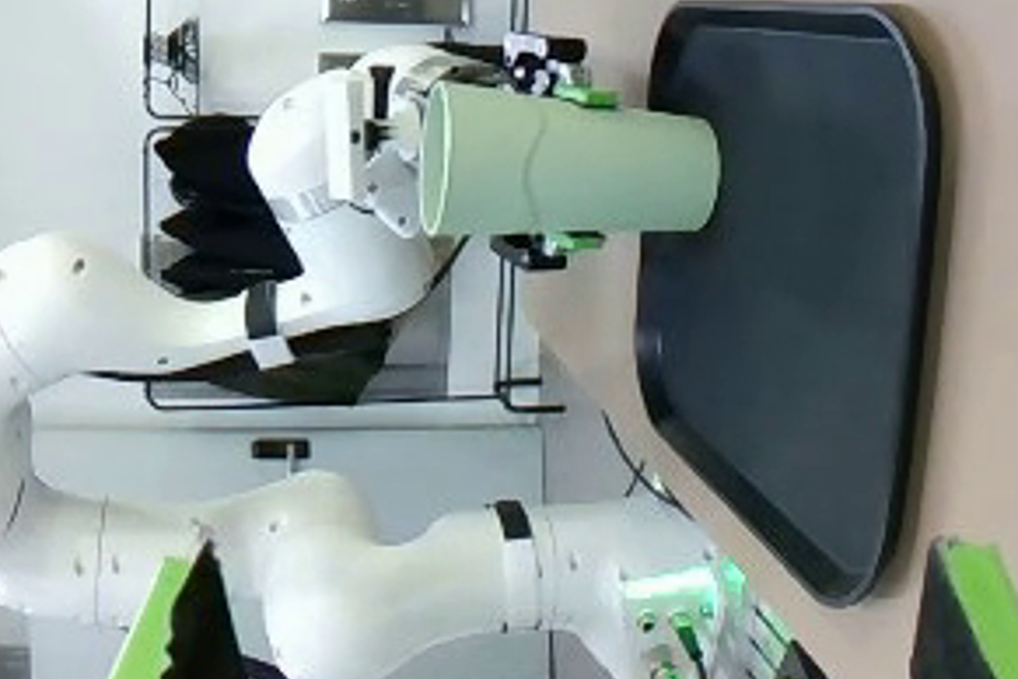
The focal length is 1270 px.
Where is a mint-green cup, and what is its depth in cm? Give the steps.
Location: (512, 166)
Endpoints: (421, 159), (715, 159)
Size in the image = 715 - 421 = 294 px
Physical size ≈ 16.5 cm
Depth = focal length * physical size / size in the image = 1270 * 16.5 / 294 = 71.3 cm
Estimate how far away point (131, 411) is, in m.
4.31
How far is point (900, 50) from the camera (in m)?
0.48
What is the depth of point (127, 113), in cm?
416.6
